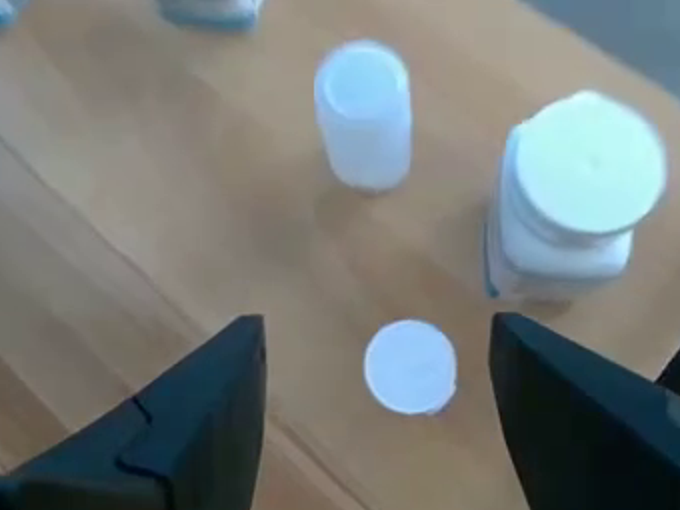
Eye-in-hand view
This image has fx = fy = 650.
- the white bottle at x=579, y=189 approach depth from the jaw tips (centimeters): 6.7
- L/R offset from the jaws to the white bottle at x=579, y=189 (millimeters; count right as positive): 55
